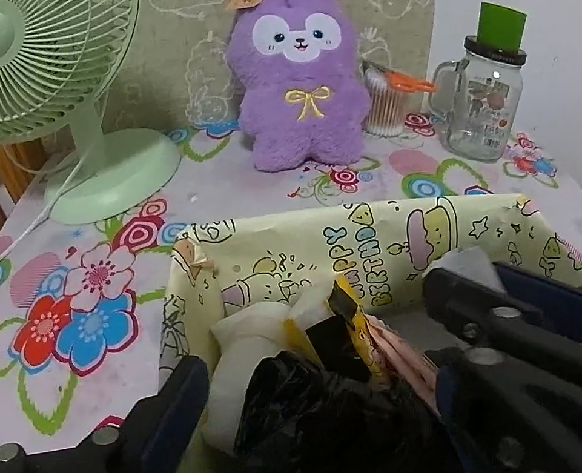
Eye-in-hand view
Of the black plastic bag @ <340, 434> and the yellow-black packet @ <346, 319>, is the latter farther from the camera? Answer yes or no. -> yes
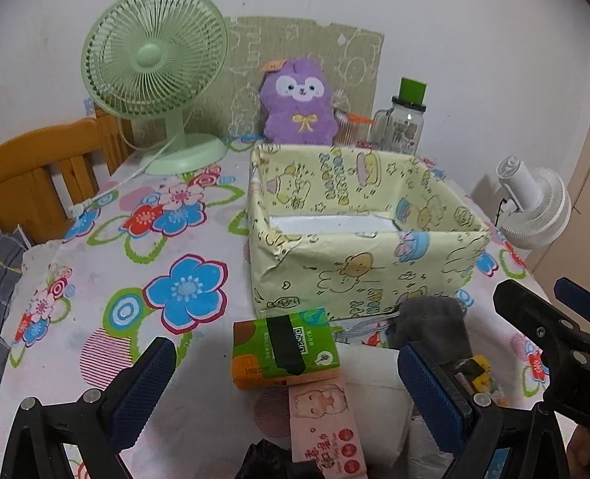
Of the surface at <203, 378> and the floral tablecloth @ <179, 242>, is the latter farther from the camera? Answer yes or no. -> yes
